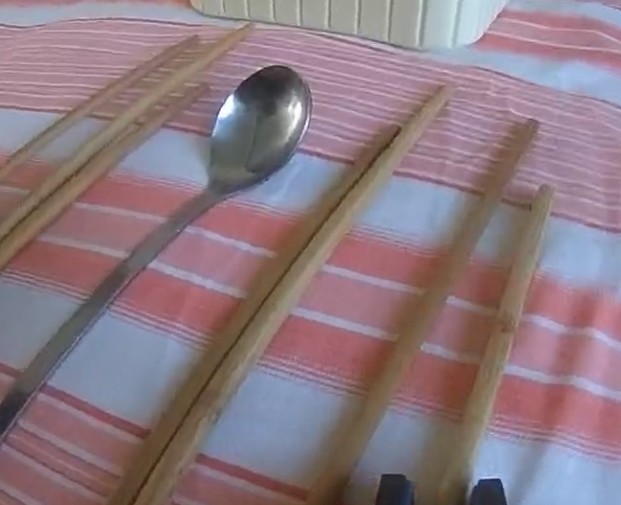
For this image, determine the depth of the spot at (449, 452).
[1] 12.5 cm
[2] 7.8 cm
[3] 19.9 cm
[1] 12.5 cm
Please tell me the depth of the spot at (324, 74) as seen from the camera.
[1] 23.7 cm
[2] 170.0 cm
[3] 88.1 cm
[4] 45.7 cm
[1] 23.7 cm
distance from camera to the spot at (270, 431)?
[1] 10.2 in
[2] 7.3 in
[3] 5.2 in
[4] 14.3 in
[3] 5.2 in
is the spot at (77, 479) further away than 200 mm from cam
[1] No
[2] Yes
[1] No
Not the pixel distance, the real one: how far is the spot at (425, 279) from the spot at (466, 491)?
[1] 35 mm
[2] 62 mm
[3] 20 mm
[2] 62 mm
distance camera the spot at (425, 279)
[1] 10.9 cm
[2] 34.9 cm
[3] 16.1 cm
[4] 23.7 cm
[3] 16.1 cm
